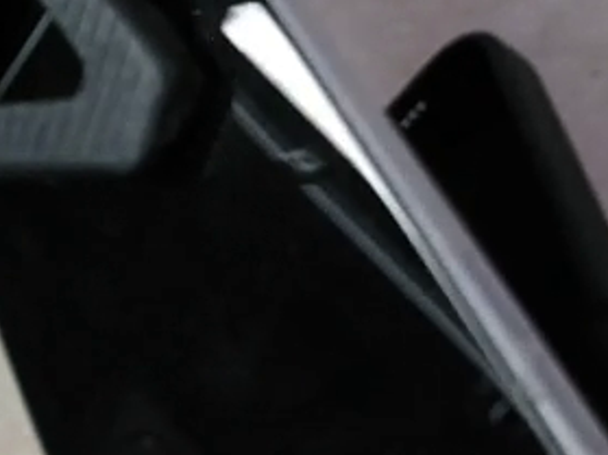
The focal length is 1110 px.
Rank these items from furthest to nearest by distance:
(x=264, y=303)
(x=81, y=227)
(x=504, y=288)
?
(x=81, y=227)
(x=264, y=303)
(x=504, y=288)

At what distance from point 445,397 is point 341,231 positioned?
2.3 centimetres

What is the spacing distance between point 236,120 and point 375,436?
44 mm

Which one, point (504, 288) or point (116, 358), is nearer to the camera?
point (504, 288)

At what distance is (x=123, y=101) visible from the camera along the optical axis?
14.0cm

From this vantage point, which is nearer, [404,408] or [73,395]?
[404,408]

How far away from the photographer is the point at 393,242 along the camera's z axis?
119mm

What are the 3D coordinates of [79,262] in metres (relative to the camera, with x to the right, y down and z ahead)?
(-0.031, 0.005, 0.154)

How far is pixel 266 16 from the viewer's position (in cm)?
13.5

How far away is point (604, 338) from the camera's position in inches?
4.77

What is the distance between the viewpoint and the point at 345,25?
0.369 metres

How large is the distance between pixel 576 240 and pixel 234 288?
0.043 m

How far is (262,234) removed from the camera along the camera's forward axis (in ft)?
0.439

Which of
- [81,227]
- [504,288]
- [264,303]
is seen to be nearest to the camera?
[504,288]

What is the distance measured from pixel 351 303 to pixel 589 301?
0.028 meters

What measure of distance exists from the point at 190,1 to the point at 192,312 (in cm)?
4.1

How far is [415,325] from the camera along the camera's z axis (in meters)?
0.118

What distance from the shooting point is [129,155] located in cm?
13.9

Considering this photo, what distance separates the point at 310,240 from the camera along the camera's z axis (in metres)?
0.129

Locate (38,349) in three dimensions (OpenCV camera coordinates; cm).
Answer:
(-3.8, 1.7, 15.6)

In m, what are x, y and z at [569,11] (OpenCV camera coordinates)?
(0.075, -0.062, 0.310)

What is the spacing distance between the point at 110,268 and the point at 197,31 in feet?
0.111

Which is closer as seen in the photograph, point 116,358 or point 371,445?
point 371,445
